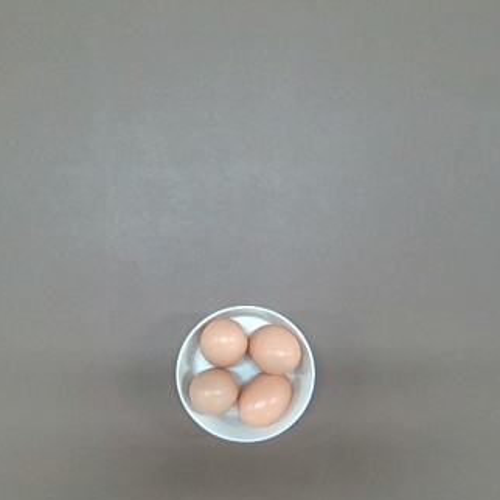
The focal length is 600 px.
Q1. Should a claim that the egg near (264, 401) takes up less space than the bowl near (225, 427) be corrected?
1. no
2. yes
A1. 1

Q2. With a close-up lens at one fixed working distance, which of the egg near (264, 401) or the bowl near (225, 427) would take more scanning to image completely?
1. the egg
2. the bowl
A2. 2

